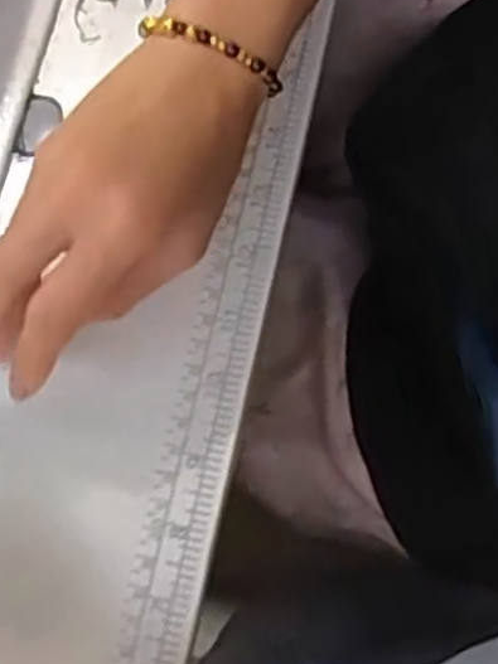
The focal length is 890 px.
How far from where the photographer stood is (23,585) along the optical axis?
334 millimetres

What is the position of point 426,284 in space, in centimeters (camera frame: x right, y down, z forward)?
(9.0, -2.5, 45.6)

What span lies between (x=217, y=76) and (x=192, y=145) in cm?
3.0

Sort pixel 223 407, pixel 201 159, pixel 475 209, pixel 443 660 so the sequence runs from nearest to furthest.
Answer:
1. pixel 201 159
2. pixel 223 407
3. pixel 475 209
4. pixel 443 660

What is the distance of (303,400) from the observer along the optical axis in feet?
1.726

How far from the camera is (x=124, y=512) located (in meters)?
0.337

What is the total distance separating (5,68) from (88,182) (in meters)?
0.114

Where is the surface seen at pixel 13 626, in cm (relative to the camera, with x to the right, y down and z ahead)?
(-8.4, 10.4, 33.0)

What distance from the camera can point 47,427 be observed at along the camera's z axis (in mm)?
343

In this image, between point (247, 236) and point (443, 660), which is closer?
point (247, 236)

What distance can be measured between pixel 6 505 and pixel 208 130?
0.159 m

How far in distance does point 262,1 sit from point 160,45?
0.131 feet

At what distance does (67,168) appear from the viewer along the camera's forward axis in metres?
0.288

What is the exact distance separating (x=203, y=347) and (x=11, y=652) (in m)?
0.127

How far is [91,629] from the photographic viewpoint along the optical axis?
0.328 metres

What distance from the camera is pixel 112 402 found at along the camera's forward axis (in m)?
0.344

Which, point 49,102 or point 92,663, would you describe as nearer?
point 92,663

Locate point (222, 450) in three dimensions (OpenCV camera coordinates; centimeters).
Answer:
(-1.0, 4.4, 34.0)

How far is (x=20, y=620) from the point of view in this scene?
1.083ft

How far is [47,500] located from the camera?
34.0 centimetres

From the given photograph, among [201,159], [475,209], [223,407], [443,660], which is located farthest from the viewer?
[443,660]

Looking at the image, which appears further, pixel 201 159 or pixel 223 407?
pixel 223 407
